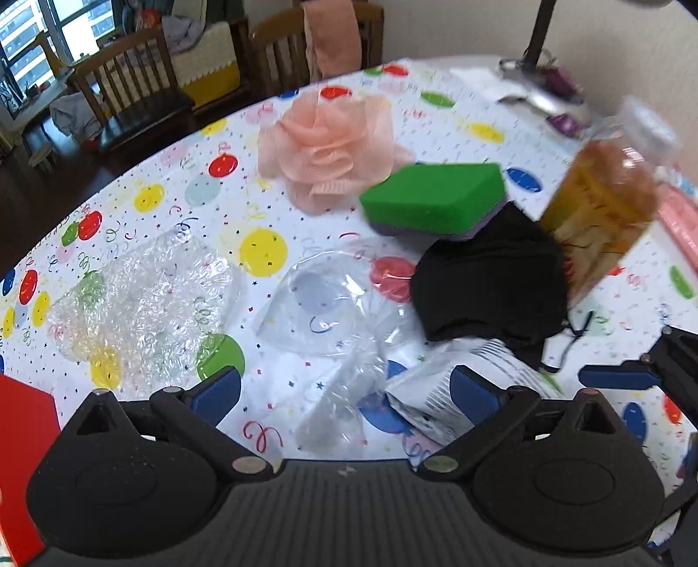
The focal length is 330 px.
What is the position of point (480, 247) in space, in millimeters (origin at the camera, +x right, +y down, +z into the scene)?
(96, -31, 218)

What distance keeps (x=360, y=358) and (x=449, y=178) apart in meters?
0.15

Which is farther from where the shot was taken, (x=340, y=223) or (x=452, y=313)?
(x=340, y=223)

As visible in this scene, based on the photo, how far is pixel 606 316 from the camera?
0.773 ft

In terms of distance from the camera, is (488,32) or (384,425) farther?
(488,32)

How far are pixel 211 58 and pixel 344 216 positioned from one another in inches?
63.41

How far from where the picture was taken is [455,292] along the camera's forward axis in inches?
8.43

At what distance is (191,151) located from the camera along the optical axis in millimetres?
353

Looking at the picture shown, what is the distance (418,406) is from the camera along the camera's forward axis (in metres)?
0.18

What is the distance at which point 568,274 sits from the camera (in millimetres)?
177

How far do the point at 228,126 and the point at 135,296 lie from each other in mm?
254

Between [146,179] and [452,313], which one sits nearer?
[452,313]

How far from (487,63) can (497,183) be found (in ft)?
1.62

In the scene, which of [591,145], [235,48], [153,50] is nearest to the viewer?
[591,145]

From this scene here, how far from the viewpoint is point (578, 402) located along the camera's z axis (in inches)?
3.01

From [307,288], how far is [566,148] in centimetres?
41.1

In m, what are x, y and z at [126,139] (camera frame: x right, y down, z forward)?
(-0.836, -0.581, 0.947)

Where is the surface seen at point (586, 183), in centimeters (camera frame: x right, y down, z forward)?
(13.3, -5.9, 13.6)

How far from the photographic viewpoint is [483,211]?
20.2 cm

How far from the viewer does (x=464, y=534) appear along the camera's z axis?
0.131 ft

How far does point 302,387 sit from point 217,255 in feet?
0.46

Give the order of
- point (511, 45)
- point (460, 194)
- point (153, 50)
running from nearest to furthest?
point (460, 194)
point (511, 45)
point (153, 50)

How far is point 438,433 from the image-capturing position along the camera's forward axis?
19.2cm
